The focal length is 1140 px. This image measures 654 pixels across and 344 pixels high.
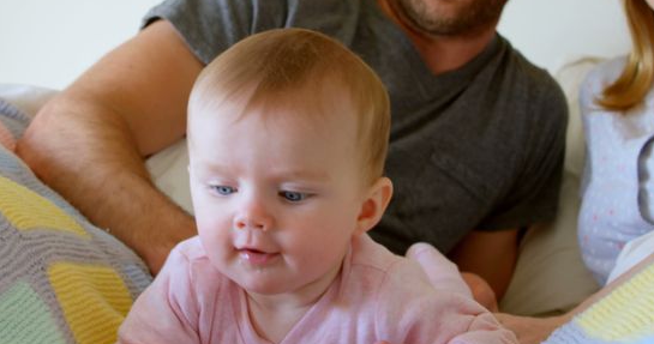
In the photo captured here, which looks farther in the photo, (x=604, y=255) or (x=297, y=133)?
(x=604, y=255)

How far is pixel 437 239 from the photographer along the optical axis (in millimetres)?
1579

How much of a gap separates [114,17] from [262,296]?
1613 mm

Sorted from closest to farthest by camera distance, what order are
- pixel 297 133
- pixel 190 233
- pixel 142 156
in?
pixel 297 133 < pixel 190 233 < pixel 142 156

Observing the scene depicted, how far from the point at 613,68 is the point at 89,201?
2.69ft

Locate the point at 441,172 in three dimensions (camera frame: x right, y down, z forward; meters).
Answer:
(0.16, 0.00, 1.58)

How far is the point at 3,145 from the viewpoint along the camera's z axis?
1.38m

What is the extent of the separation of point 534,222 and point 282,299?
0.83 meters

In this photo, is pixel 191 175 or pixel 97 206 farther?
pixel 97 206

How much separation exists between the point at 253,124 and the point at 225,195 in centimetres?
6

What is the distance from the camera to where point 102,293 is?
1.09 meters

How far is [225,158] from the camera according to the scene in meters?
0.84

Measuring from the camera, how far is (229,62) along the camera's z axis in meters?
0.87

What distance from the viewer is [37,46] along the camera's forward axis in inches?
98.5

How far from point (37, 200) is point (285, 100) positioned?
39 centimetres

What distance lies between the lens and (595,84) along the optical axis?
66.7 inches

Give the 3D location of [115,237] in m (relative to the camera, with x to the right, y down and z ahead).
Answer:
(-0.23, 0.07, 1.27)

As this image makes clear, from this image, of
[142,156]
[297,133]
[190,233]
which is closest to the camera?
[297,133]

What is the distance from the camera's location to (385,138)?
94 centimetres

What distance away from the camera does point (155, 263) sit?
1256mm

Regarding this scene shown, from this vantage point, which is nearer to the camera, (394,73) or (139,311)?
(139,311)

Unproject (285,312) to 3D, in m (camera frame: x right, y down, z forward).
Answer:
(-0.03, 0.11, 0.93)

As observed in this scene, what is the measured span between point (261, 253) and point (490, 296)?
0.55 metres
